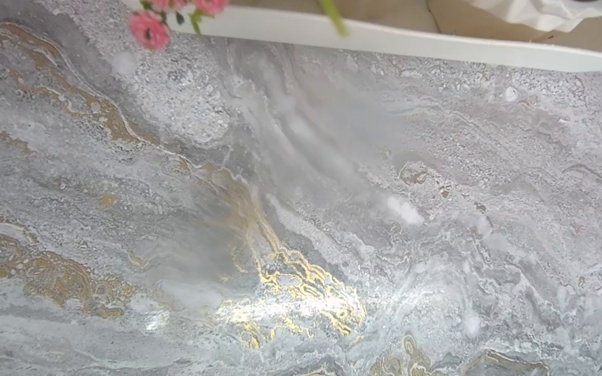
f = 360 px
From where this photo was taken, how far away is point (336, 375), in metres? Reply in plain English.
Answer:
Point (336, 375) is at a depth of 0.269 m.
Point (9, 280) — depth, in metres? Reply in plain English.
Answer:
Point (9, 280) is at a depth of 0.230 m.
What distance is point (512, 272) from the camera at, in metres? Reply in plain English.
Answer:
Looking through the camera, point (512, 272) is about 0.278 m away.
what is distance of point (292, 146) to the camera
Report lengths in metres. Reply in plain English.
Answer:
Relative to the camera, point (292, 146) sits at a depth of 0.240 m.
